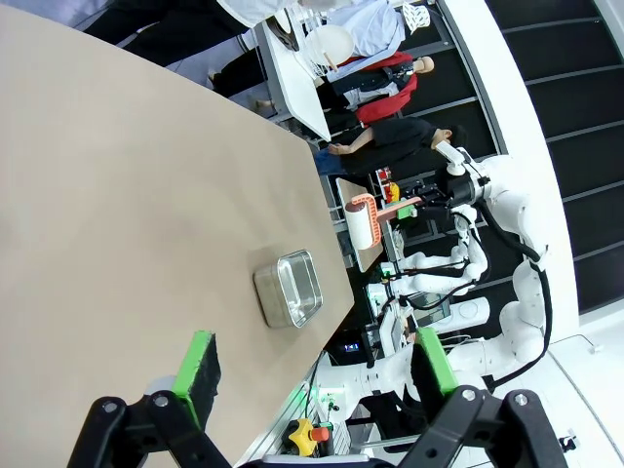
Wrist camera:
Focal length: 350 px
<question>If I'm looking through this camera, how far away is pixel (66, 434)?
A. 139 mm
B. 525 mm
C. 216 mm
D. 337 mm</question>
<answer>C.</answer>
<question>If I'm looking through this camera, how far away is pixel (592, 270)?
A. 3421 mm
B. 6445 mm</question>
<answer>A.</answer>
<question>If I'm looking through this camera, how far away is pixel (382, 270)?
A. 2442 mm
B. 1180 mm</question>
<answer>A.</answer>
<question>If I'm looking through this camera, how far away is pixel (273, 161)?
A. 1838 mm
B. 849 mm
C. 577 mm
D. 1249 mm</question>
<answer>B.</answer>
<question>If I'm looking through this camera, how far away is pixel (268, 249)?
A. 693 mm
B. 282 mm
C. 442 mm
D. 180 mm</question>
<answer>A.</answer>
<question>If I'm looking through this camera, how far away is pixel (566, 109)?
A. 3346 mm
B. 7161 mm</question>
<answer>A.</answer>
